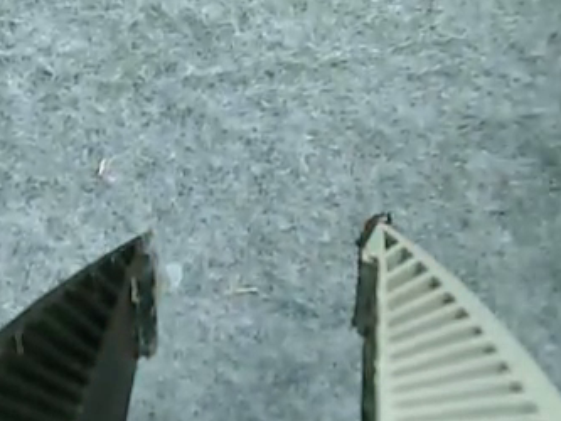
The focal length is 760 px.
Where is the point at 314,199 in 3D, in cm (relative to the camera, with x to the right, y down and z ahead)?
(0.7, -0.2, 15.3)

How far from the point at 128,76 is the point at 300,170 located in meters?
0.039

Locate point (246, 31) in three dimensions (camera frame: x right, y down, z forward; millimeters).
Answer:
(-6, -35, 148)

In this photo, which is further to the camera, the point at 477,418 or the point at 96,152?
the point at 96,152

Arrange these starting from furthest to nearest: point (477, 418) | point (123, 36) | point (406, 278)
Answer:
point (123, 36) > point (406, 278) > point (477, 418)

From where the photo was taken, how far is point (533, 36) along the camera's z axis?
15.1cm

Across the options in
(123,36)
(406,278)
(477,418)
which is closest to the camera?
(477,418)

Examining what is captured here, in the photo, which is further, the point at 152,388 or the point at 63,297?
the point at 152,388

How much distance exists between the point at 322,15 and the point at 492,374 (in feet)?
0.260

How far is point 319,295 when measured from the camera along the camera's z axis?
0.508ft

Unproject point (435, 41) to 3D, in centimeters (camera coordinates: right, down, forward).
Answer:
(3.0, -3.3, 15.0)

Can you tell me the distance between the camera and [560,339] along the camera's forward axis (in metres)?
0.159

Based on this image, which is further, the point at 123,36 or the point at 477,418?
the point at 123,36

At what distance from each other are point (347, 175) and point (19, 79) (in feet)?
0.224

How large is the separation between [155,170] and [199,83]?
0.064 feet

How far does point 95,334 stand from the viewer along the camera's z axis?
4.17 inches

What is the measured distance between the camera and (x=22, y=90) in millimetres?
147

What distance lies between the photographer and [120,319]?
0.111 metres

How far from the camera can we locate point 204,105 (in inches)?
5.87

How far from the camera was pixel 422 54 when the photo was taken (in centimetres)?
15.0

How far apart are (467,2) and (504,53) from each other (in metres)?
0.012

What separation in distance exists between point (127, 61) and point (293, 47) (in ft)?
0.109

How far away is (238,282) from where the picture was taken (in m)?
0.154
